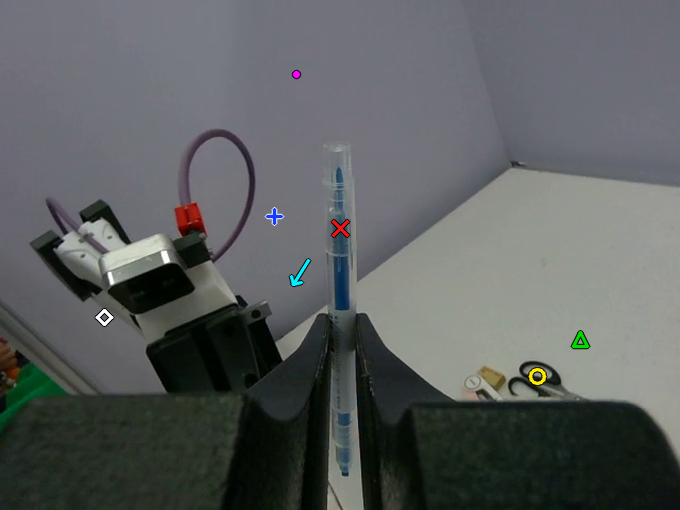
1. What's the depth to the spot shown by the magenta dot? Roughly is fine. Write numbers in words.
Thirty inches
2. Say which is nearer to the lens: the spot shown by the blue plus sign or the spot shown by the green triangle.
The spot shown by the green triangle
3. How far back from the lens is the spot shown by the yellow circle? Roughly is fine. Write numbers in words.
Twenty inches
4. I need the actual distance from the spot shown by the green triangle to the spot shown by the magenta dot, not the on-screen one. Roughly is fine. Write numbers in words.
Twenty-five inches
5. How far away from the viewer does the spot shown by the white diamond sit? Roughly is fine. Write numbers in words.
Thirty inches
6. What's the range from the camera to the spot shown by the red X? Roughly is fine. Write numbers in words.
Five inches
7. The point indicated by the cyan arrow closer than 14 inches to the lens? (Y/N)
N
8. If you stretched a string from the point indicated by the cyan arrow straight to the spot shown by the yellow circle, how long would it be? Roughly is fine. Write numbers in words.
Twenty-one inches
